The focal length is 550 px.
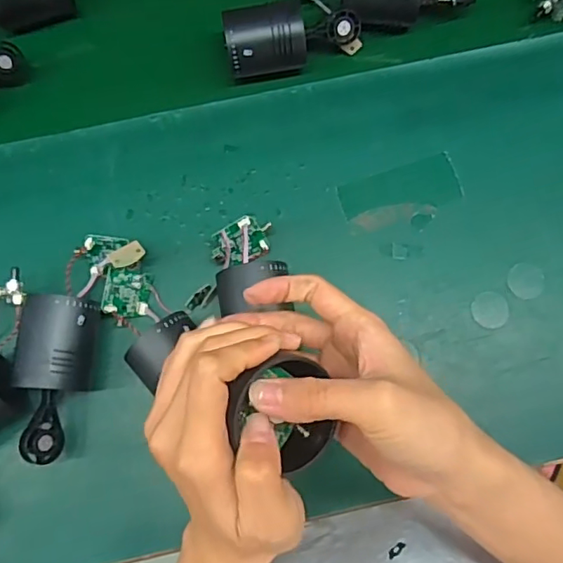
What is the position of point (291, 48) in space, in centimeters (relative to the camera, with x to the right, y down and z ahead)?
(0.8, -19.6, 45.7)

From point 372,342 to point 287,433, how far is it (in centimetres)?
6.1

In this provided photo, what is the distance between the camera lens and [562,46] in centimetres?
47.9

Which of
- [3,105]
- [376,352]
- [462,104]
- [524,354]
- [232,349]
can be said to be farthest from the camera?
[3,105]

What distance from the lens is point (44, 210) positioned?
0.456 metres

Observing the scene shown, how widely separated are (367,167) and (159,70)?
0.364 meters

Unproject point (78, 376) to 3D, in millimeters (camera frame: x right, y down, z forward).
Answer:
(-144, 67, 392)

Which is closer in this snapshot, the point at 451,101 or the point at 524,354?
the point at 524,354

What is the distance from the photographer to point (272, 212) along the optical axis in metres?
0.456

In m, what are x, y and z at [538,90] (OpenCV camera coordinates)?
(0.220, -0.163, 0.468)

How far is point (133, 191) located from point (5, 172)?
111 mm

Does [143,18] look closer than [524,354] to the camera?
No

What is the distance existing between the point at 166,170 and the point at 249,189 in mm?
73

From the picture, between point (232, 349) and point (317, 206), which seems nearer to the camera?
point (232, 349)

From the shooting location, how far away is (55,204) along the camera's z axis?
1.503 feet

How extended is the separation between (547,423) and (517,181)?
7.64 inches

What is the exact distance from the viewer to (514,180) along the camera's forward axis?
17.99 inches

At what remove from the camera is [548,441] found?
0.414m

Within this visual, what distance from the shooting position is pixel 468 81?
0.473 meters

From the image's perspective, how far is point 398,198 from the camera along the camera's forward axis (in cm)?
46.0

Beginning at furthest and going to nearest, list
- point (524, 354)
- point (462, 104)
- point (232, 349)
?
point (462, 104) > point (524, 354) > point (232, 349)

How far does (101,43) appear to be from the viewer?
683mm

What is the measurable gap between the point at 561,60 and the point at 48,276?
470 millimetres
